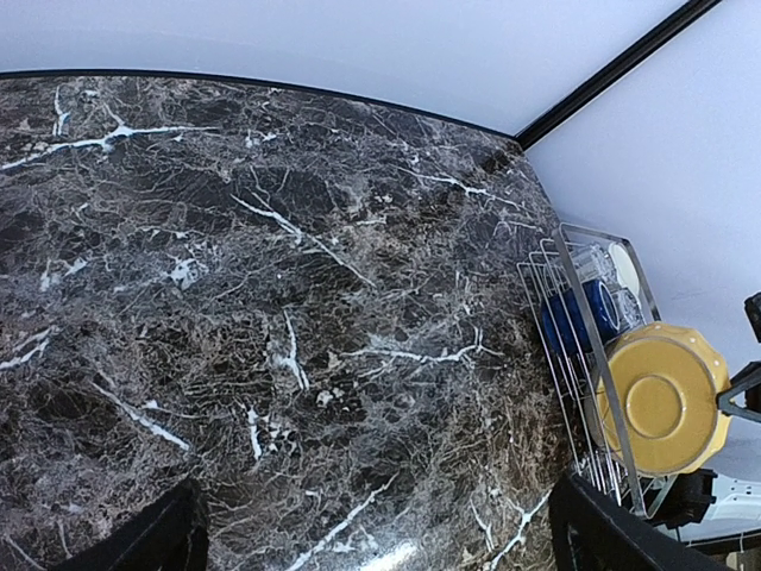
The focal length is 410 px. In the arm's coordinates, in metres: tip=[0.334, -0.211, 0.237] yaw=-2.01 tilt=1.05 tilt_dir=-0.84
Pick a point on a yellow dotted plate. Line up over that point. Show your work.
Yellow dotted plate: at (670, 375)
Where the gripper would land: (208, 488)
Offset right in the image ≈ 0.430 m
Offset up in the image ≈ 0.091 m
Image right, in the arm's axes = (cos(yaw), sin(yaw)) = (cos(-2.01), sin(-2.01)) = (-0.425, -0.905)
Image up, in the arm's axes = (-sin(yaw), cos(yaw)) = (0.905, -0.425)
Move = offset right × image right + offset up × image up = 0.430 × (-0.425, -0.905) + 0.091 × (0.905, -0.425) = (-0.100, -0.428) m
Target = tip + move = (0.334, -0.211) + (-0.100, -0.428) = (0.234, -0.639) m
Distance to move = √((-0.100)² + (-0.428)²) = 0.440 m
Lined up to begin with (within 0.02 m)? 0.440 ≥ 0.02, so no
